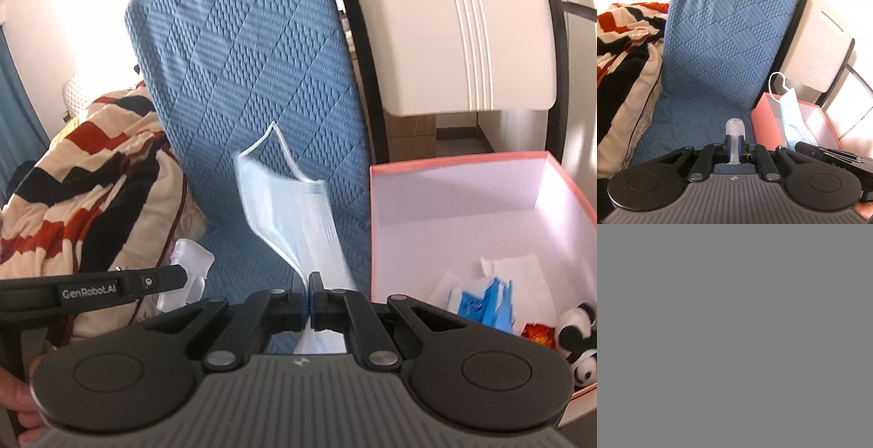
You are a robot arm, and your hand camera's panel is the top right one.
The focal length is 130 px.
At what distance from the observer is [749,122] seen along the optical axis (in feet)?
1.575

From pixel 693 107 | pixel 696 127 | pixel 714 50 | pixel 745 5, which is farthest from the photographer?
pixel 693 107

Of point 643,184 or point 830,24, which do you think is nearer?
point 643,184

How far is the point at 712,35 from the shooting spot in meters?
0.332

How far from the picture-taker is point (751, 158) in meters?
0.096

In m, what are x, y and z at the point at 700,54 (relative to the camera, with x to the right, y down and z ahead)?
(-0.109, -0.170, 0.368)

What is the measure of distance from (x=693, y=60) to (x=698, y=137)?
24.3cm

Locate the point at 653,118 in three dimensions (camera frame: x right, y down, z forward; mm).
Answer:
(-270, 32, 363)

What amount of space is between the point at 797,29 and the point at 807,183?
1.409ft

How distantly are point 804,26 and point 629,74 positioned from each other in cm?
53.3

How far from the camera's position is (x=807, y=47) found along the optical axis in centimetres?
36.1

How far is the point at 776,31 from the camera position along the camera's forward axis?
1.050ft

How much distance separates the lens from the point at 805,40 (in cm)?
34.6

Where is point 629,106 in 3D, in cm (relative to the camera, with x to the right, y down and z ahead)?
(-25.3, -0.5, 23.2)

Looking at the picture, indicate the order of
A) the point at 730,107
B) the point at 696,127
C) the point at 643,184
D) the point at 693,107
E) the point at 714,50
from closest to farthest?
the point at 643,184
the point at 714,50
the point at 696,127
the point at 693,107
the point at 730,107

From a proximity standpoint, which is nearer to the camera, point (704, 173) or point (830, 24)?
point (704, 173)

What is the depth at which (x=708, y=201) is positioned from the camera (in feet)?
0.140

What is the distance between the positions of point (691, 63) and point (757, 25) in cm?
23.8

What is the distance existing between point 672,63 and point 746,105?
1.016 ft

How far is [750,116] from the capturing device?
0.507 m

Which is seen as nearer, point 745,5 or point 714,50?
point 745,5

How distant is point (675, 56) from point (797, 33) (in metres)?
0.400

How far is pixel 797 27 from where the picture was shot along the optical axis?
0.317 m
